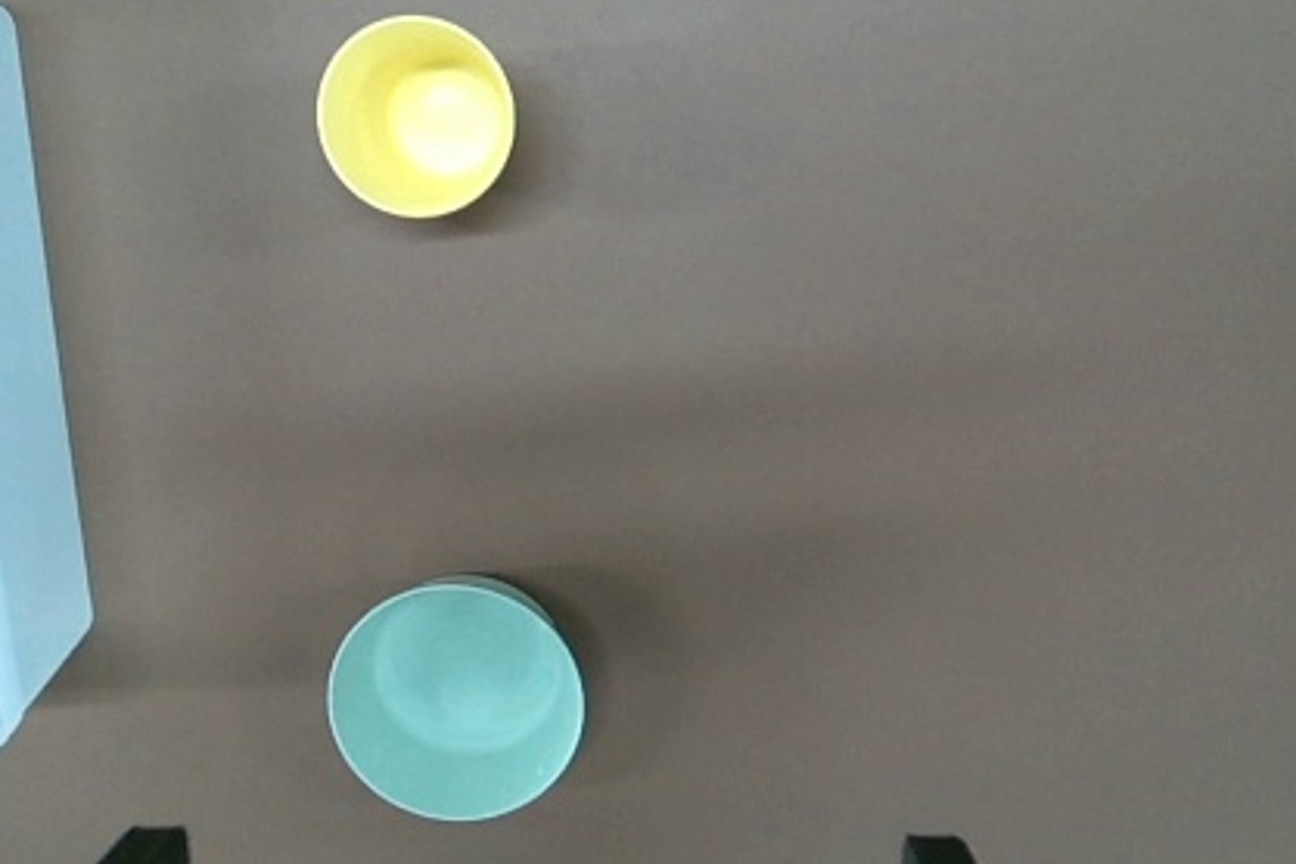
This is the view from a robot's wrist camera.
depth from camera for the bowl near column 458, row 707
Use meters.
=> approx. 0.614 m
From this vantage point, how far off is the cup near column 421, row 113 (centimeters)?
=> approx. 54.7 cm
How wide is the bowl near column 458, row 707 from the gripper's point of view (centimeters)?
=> approx. 11.9 cm
